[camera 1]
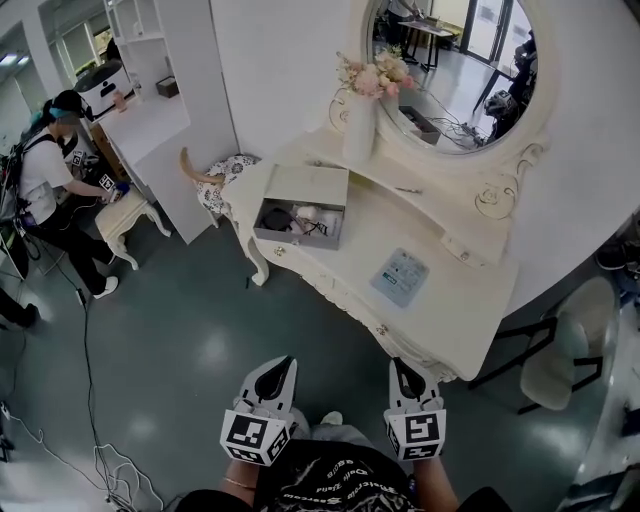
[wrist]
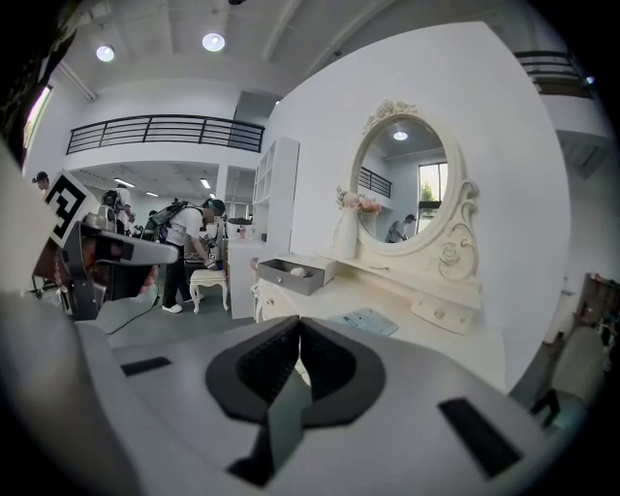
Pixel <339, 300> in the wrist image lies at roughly 0.43 m from the camera.
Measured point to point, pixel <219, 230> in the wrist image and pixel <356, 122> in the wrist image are 3.04 m apart.
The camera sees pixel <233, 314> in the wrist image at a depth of 1.32 m.
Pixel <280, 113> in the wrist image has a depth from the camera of 2.17 m.
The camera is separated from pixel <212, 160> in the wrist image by 2.90 m.
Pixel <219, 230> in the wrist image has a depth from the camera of 2.86 m.
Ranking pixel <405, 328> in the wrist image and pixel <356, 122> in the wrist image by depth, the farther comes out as pixel <356, 122> in the wrist image.
